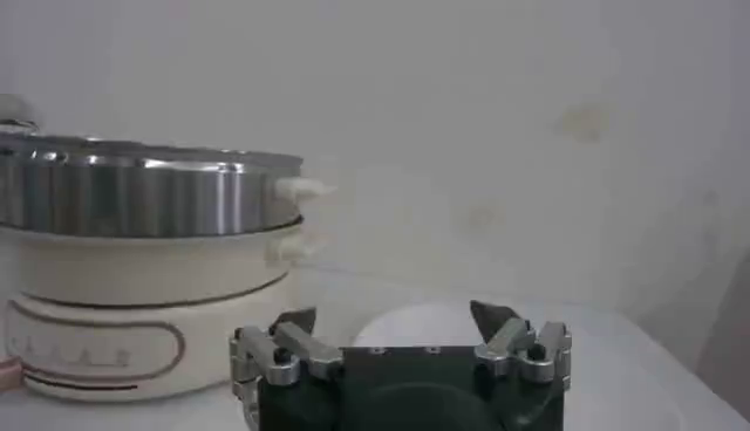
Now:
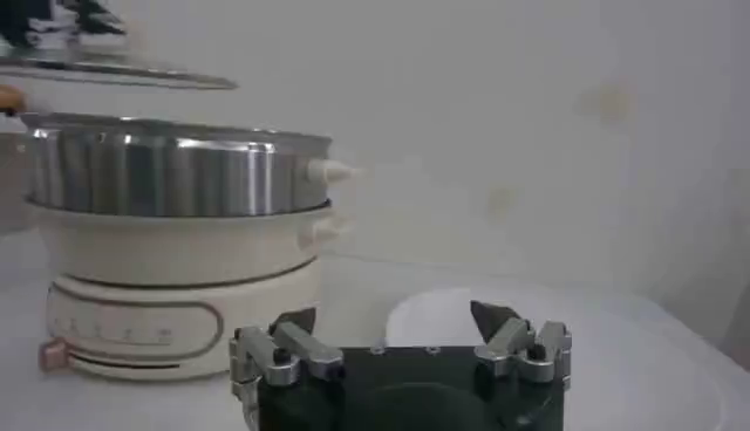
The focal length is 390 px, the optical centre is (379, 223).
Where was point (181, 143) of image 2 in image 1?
[147, 163]
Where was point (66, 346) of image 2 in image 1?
[22, 366]
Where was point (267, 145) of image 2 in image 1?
[237, 165]
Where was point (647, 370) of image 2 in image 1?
[614, 394]
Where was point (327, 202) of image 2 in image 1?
[298, 219]
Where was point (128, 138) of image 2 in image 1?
[92, 159]
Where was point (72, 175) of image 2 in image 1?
[33, 193]
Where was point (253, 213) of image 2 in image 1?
[222, 233]
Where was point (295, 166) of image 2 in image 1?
[265, 186]
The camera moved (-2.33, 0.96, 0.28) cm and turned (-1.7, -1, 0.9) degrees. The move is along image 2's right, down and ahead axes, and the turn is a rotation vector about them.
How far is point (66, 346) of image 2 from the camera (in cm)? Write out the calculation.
Match in image 1: (22, 366)
Lens distortion: small
With the camera's turn undone = (22, 366) rotated by (1.7, 1, -0.9) degrees = (40, 356)
Shift in x = 40 - 66 = -26 px
Pixels from centre = 40 - 379 = -339 px
Depth = (focal length * move right - pixels from centre * move ahead) / shift = (390 * (-2.33) - (-339) * 0.28) / (-26) = (-908.7 - (-94.92)) / (-26) = -813.78 / (-26) = 31.3 cm
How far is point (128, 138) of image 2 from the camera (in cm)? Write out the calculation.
Match in image 1: (92, 159)
Lens distortion: small
With the camera's turn undone = (92, 159) rotated by (1.7, 1, -0.9) degrees = (100, 152)
Shift in x = 100 - 128 = -28 px
Pixels from centre = 100 - 379 = -279 px
Depth = (focal length * move right - pixels from centre * move ahead) / shift = (390 * (-2.33) - (-279) * 0.28) / (-28) = (-908.7 - (-78.12)) / (-28) = -830.58 / (-28) = 29.7 cm
